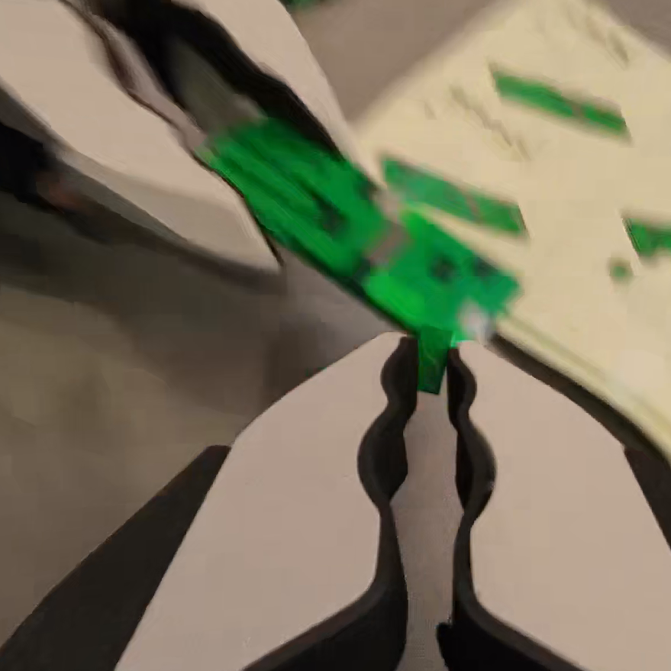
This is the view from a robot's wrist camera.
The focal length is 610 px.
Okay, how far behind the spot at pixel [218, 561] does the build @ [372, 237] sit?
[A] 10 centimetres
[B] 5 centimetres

[A]

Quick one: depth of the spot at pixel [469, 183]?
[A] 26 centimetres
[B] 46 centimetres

[A]

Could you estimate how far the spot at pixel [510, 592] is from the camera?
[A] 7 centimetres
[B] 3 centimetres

[A]

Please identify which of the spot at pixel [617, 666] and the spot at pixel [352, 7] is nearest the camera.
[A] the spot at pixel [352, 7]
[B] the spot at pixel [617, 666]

[B]

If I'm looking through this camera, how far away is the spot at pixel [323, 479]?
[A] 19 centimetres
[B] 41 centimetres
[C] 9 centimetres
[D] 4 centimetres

[C]

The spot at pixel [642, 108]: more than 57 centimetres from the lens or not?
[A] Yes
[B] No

[B]

